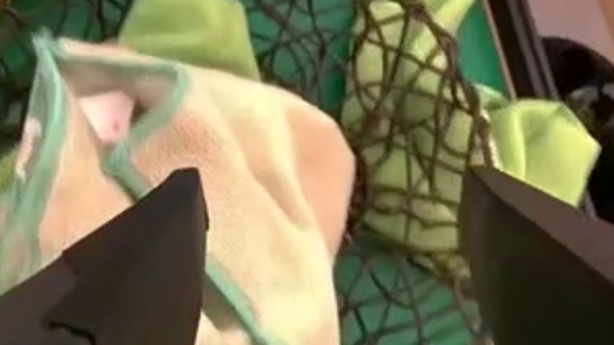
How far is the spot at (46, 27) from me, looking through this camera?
36.0cm.
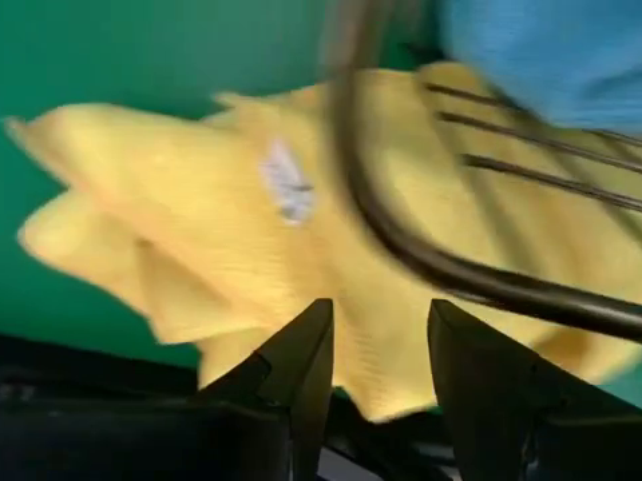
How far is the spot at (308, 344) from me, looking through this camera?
7.8cm.
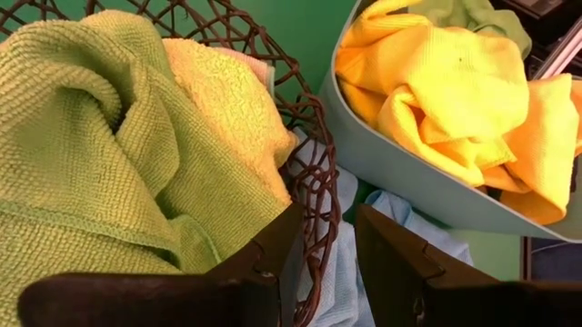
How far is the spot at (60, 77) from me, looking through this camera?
11.0cm.
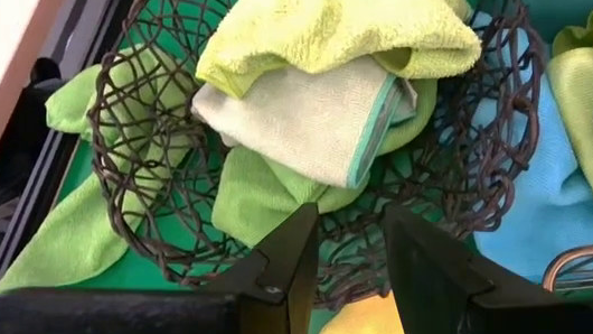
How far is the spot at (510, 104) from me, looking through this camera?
20.8cm.
